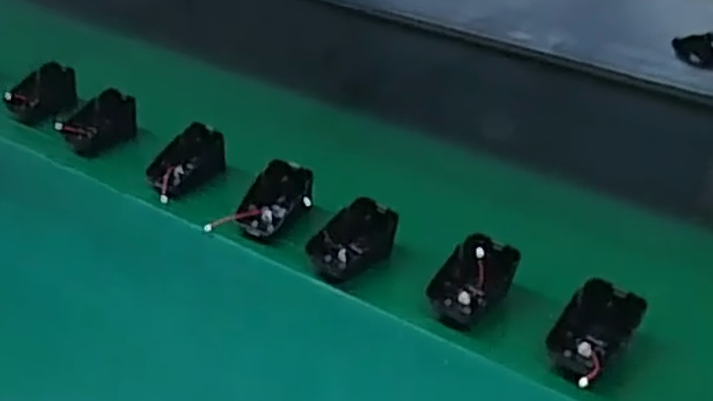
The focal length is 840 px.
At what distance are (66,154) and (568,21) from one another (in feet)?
2.030

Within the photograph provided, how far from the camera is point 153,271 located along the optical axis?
0.606m

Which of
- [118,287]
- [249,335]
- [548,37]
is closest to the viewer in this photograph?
[249,335]

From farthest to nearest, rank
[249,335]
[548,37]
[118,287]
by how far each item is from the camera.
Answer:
1. [548,37]
2. [118,287]
3. [249,335]

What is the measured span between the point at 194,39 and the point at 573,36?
448 millimetres

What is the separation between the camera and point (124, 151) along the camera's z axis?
2.419ft

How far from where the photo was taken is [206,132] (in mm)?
713

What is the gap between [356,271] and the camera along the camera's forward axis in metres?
0.610

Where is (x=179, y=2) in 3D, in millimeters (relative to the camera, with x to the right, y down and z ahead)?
(-219, -245, 1044)

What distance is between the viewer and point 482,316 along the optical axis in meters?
0.580

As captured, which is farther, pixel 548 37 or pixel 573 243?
pixel 548 37

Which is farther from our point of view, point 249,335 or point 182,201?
point 182,201

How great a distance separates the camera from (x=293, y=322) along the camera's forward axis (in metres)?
0.545

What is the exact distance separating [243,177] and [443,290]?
0.702ft

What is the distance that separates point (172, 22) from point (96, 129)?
1.109 feet

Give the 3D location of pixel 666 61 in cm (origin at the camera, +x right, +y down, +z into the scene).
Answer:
(34.1, -15.3, 93.1)

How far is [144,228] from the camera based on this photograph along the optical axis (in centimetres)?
64.6

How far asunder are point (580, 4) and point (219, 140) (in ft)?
1.956

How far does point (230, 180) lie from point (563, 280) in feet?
0.917

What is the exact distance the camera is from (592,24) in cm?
102.9

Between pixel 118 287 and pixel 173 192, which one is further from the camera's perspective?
pixel 173 192

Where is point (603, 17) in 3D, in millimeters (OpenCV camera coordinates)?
(307, -227, 1052)

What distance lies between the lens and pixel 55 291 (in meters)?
0.598
